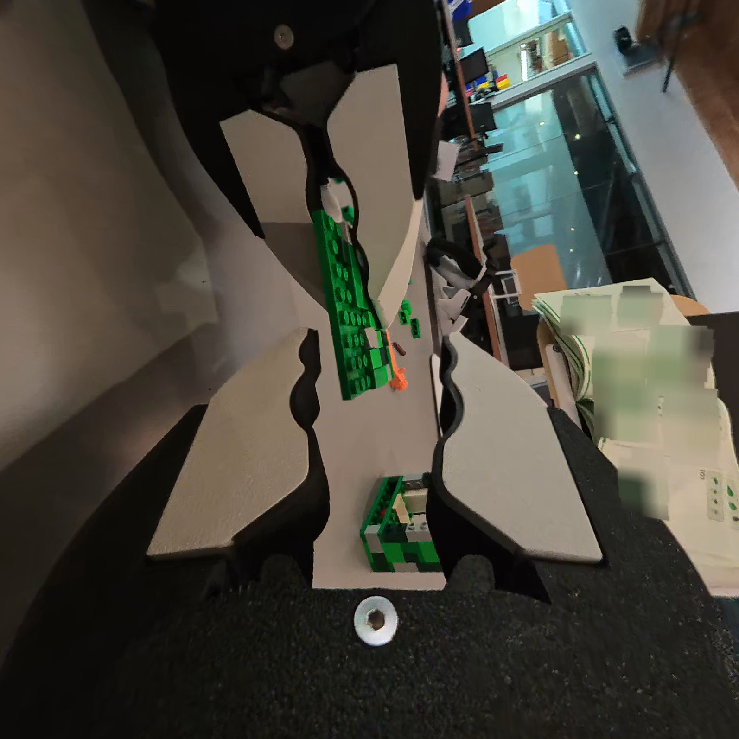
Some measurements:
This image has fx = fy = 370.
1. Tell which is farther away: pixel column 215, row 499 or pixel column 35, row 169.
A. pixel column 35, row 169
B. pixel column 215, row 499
A. pixel column 35, row 169
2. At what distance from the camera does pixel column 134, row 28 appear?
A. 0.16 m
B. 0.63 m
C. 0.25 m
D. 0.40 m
A. 0.16 m
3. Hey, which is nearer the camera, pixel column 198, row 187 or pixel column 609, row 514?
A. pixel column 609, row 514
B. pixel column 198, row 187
A. pixel column 609, row 514
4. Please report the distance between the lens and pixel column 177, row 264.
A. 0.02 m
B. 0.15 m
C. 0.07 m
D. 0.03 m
B. 0.15 m
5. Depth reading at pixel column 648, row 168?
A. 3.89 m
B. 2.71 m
A. 3.89 m
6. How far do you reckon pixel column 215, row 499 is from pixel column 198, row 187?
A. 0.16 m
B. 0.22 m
A. 0.16 m
